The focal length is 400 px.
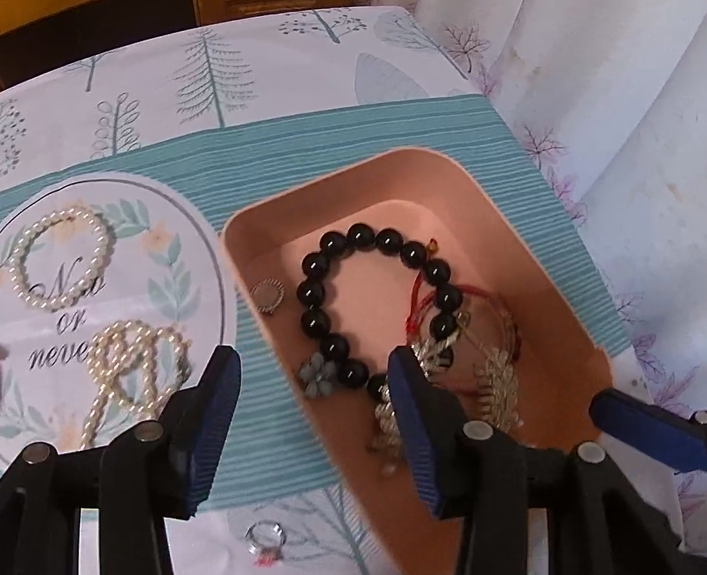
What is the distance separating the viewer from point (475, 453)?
0.249 feet

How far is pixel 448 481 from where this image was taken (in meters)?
0.072

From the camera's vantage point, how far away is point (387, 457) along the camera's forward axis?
177 millimetres

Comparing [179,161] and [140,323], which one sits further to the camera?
[179,161]

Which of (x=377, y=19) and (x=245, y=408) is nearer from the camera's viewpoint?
(x=245, y=408)

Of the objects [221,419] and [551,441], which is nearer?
[221,419]

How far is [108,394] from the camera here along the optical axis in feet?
0.558

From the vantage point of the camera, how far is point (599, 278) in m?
0.237

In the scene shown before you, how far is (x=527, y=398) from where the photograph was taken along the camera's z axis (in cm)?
19.6

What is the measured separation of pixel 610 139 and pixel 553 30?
0.128 metres

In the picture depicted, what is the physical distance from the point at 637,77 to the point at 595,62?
0.210 feet

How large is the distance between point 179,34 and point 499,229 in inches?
12.98

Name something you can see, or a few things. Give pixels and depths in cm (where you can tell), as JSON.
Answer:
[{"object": "tablecloth", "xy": [223, 100], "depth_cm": 25.7}, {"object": "leaf-print curtain", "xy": [649, 35]}]

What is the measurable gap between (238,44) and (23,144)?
20.7 cm

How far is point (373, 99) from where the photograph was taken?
277 mm

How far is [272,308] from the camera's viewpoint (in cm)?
19.4

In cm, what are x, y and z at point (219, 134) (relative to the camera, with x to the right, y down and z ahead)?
(-9.0, -10.4, 24.5)

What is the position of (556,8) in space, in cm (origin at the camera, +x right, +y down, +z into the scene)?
(21.8, -27.5, 29.1)
